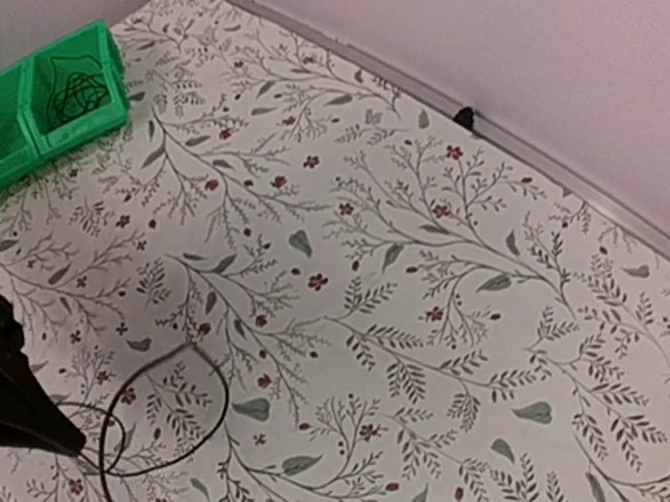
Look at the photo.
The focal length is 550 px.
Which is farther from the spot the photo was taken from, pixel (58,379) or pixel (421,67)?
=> pixel (421,67)
